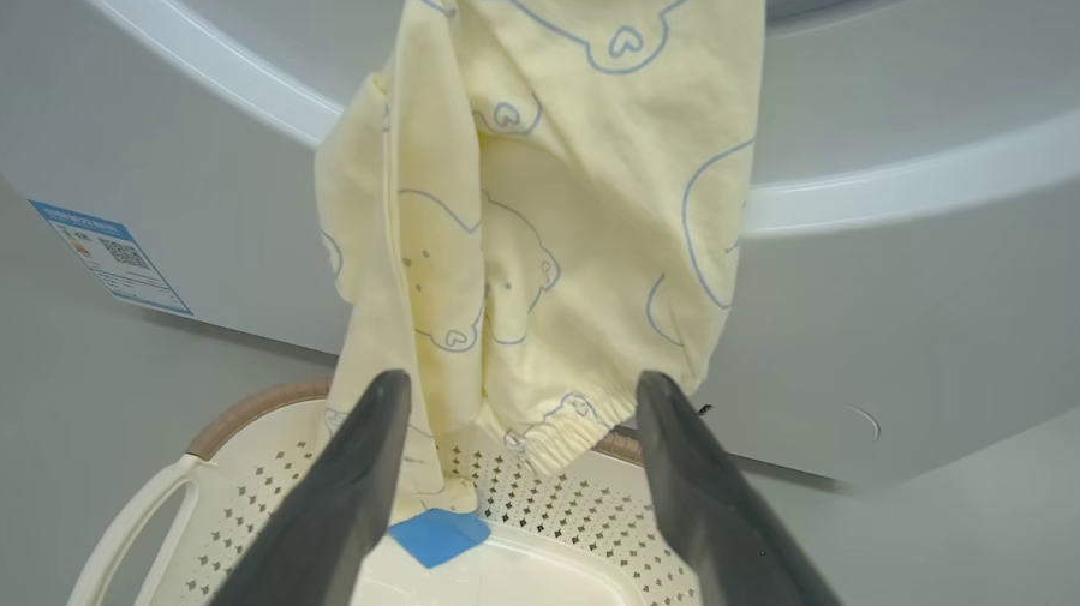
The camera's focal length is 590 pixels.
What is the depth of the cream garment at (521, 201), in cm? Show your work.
Actual size ≈ 15.5 cm
Edges: (318, 201), (743, 201)
Apparent size = 743 - 318 = 425 px
Depth = focal length × actual size / apparent size = 590 × 15.5 / 425 = 21.5 cm
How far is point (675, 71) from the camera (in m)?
0.18
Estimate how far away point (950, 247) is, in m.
0.22
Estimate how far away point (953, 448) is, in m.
0.35
